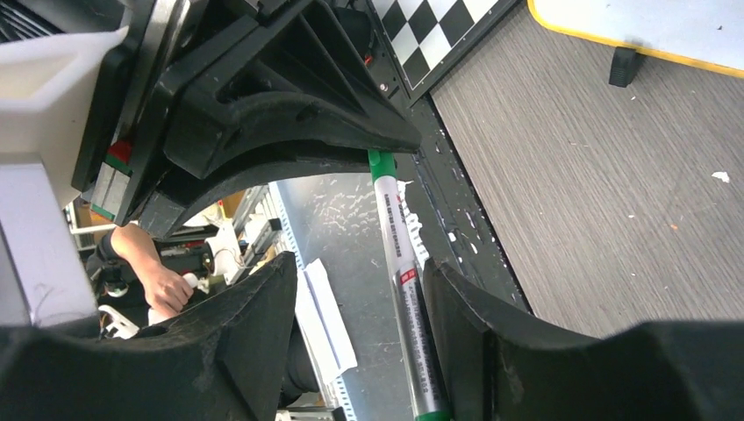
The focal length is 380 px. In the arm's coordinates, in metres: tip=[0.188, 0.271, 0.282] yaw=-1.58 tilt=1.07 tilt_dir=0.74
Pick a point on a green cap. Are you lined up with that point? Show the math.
Green cap: at (381, 158)
Going straight down, the gripper lands at: (614, 200)
Error right in the picture ≈ -0.012 m
Error up in the picture ≈ 0.039 m
Picture right, in the arm's axes = (cos(yaw), sin(yaw)) = (cos(-1.58), sin(-1.58)) = (-0.009, -1.000)
Picture up, in the arm's axes = (-sin(yaw), cos(yaw)) = (1.000, -0.009)
Move = error right × picture right + error up × picture up = -0.012 × (-0.009, -1.000) + 0.039 × (1.000, -0.009) = (0.039, 0.012) m
Target = tip + move = (0.188, 0.271) + (0.039, 0.012) = (0.227, 0.283) m
Distance to move = √(0.039² + 0.012²) = 0.041 m
Lined up (within 0.02 m)? 0.041 ≥ 0.02, so no
